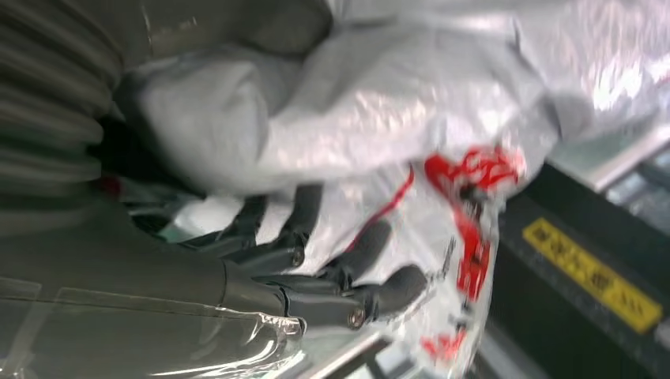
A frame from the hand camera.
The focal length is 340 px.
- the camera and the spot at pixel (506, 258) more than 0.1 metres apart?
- yep
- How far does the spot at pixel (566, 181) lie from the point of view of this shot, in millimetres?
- about 281 millimetres
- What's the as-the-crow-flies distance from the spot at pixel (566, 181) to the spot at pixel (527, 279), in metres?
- about 0.097 metres
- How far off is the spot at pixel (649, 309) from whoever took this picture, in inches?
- about 8.3 inches
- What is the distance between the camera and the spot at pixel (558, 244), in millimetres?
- about 252 millimetres
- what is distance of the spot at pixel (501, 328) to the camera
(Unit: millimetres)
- about 232 millimetres
